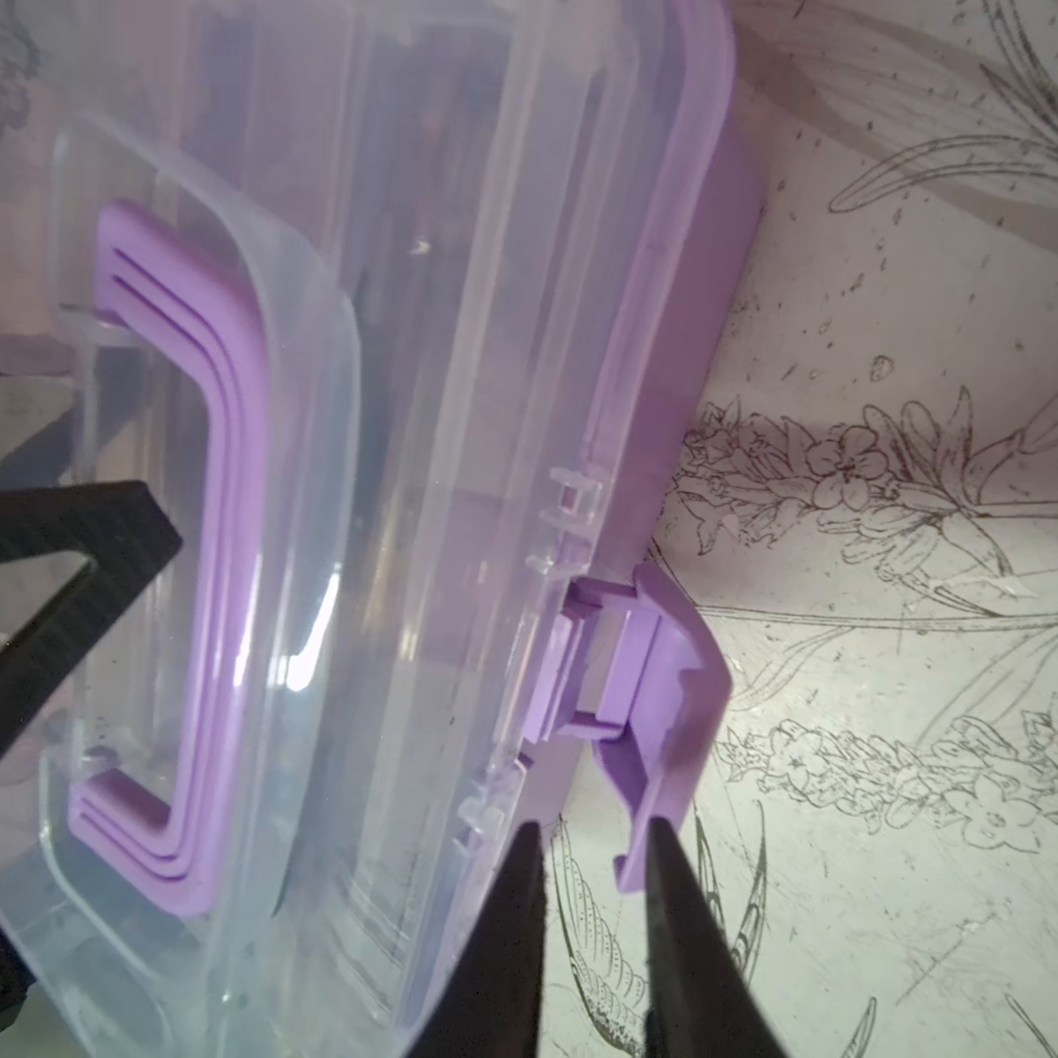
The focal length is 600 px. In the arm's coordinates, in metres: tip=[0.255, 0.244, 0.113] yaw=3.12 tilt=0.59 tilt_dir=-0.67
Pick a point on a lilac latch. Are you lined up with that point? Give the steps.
Lilac latch: at (640, 678)
Spot straight below the gripper: (670, 760)
Error right in the image ≈ -0.012 m
Error up in the image ≈ 0.011 m
Image right, in the arm's axes = (cos(yaw), sin(yaw)) = (cos(3.12), sin(3.12)) = (-1.000, 0.022)
Image up, in the arm's axes = (-sin(yaw), cos(yaw)) = (-0.022, -1.000)
Move = error right · image right + error up · image up = -0.012 · (-1.000, 0.022) + 0.011 · (-0.022, -1.000) = (0.012, -0.011) m
Goal = tip + move = (0.255, 0.244) + (0.012, -0.011) = (0.267, 0.233) m
Distance to move = √(0.012² + (-0.011)²) = 0.016 m
Lined up (within 0.02 m)? 0.016 < 0.02, so yes
